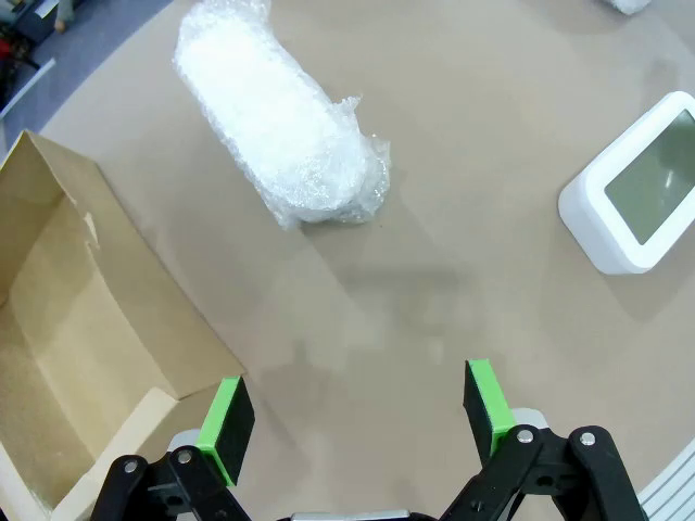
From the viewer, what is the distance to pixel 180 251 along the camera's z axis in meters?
0.273

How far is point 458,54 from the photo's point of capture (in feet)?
0.837

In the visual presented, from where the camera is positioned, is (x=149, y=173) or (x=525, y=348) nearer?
(x=525, y=348)

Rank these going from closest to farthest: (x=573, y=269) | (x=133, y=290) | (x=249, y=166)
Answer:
1. (x=249, y=166)
2. (x=133, y=290)
3. (x=573, y=269)

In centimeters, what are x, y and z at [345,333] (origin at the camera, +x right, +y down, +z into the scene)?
(-0.3, 4.2, 24.9)

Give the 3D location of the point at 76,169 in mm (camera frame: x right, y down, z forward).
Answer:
(-214, -76, 249)

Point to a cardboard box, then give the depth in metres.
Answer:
[64,327], 0.284 metres

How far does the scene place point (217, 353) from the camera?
24.3 cm

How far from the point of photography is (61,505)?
6.88 inches

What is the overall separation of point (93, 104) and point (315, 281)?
0.952 feet

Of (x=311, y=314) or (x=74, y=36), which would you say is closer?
(x=311, y=314)

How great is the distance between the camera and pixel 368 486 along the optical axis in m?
0.236

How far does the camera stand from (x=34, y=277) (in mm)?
294

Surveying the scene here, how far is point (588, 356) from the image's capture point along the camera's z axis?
0.223 m

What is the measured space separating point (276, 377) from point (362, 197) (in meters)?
0.129

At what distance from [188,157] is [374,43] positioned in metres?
0.167

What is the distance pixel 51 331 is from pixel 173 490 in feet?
0.987

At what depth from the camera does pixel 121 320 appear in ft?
0.903
